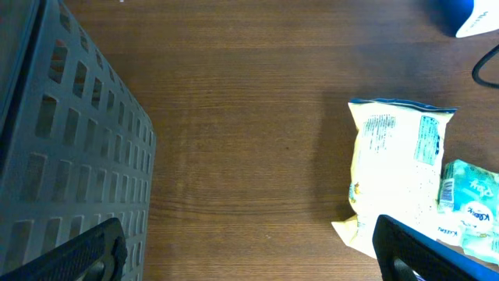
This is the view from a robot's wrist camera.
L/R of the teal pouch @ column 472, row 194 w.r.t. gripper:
Right
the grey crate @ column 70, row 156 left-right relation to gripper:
Left
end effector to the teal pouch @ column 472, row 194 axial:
0.17 metres
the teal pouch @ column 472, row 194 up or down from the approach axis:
Down
